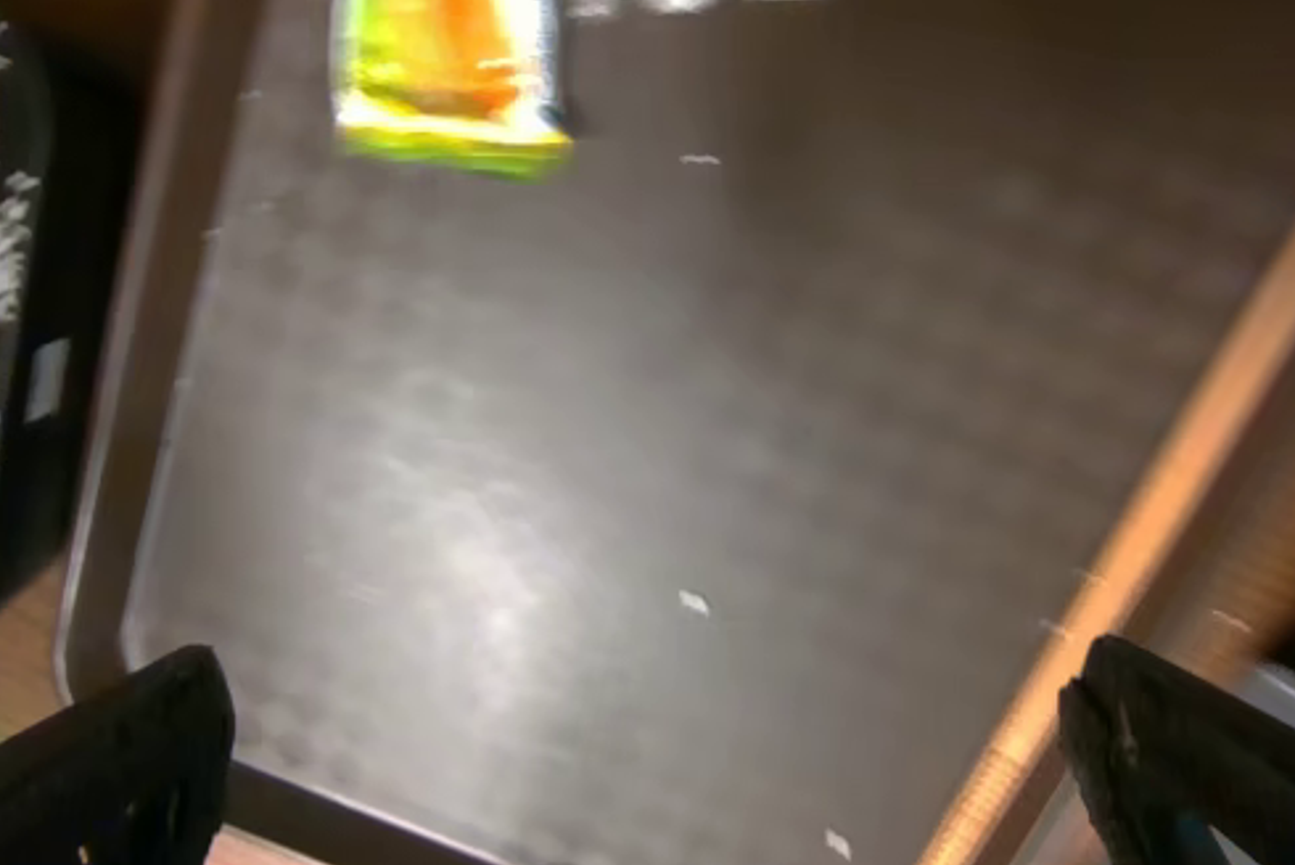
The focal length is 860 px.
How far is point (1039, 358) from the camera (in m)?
0.227
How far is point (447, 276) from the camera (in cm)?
23.7
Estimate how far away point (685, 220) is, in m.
0.228
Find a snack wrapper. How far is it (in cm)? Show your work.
Pixel: (445, 93)
Opposite edges: (334, 54), (553, 54)
Apparent span = 553 − 334 = 219 px
Physical span ≈ 5.6 cm
Distance = focal length × physical span ÷ apparent span = 860 × 5.6 ÷ 219 = 22.0 cm
